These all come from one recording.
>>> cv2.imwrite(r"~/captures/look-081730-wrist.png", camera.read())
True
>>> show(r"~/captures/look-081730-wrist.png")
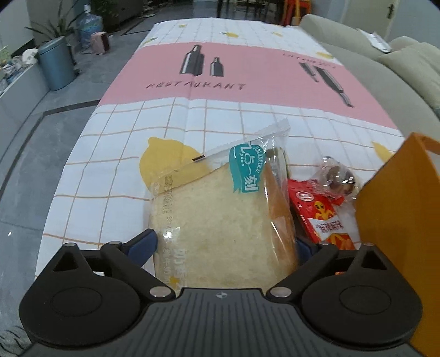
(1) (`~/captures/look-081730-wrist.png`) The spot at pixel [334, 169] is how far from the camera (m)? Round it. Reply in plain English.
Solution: 0.20m.
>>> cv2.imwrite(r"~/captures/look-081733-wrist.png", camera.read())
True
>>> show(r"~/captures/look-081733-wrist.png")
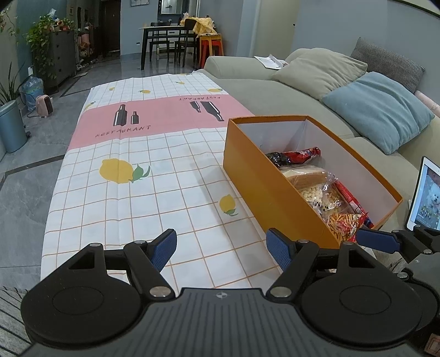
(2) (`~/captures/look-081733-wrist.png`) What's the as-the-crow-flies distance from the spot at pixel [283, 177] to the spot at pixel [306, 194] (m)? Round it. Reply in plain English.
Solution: That's roughly 0.11m.
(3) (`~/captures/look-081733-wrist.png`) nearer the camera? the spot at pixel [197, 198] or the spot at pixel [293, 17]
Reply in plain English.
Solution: The closer one is the spot at pixel [197, 198].
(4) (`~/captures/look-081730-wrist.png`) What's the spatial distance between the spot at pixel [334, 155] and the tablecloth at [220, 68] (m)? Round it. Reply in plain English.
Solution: Estimated: 0.26m.
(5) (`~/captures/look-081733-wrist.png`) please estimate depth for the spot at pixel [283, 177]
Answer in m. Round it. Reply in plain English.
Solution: 0.26m.
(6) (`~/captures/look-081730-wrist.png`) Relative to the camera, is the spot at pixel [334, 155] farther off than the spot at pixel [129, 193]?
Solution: Yep
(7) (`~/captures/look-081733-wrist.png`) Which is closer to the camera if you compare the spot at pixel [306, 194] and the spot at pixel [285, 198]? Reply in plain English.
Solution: The spot at pixel [285, 198] is nearer the lens.
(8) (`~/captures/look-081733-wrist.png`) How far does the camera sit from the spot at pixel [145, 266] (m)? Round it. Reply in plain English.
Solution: The camera is 0.07m from the spot at pixel [145, 266].
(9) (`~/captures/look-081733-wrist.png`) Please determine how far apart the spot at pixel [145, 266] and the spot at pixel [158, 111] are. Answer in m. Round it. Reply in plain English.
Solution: The distance is about 0.63m.
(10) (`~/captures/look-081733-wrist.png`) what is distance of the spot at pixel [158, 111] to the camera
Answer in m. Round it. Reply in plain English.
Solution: Roughly 0.62m from the viewpoint.
